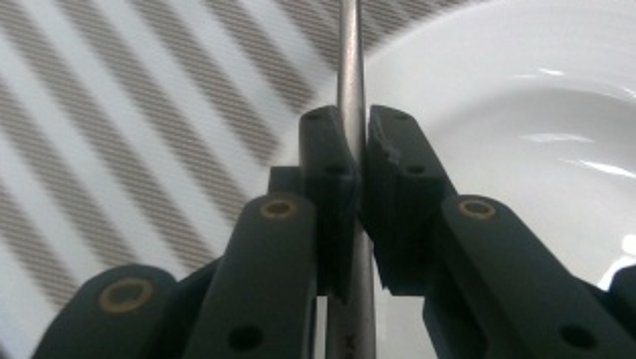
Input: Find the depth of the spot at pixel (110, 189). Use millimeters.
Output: 157 millimeters
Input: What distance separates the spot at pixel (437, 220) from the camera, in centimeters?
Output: 8.0 centimeters
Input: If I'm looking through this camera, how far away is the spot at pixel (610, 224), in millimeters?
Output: 161 millimeters
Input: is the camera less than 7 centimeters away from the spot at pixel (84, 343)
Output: Yep
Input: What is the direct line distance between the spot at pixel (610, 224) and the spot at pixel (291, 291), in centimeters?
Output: 15.0 centimeters
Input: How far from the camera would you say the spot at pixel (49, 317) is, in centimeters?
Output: 14.9 centimeters
